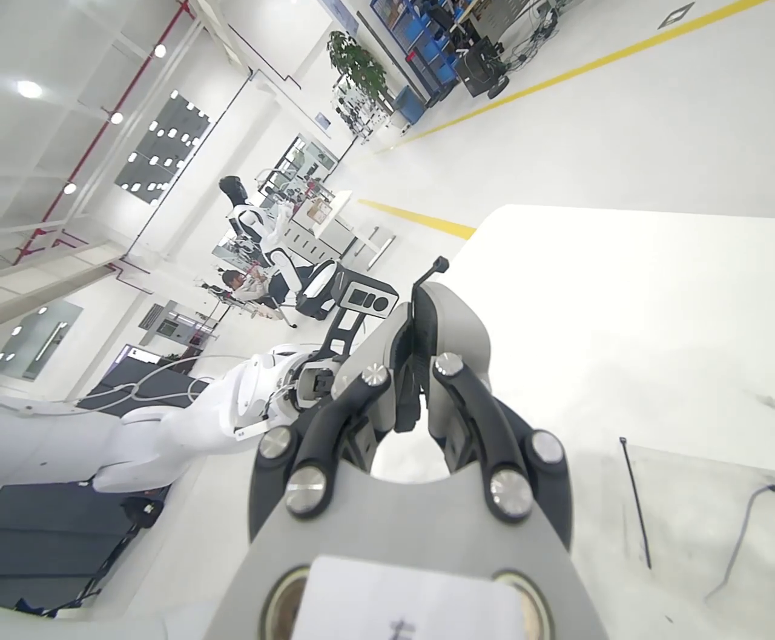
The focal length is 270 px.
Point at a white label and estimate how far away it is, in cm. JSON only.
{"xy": [351, 599], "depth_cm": 4.3}
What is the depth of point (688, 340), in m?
0.279
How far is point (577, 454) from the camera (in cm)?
29.0
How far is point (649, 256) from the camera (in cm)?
35.2
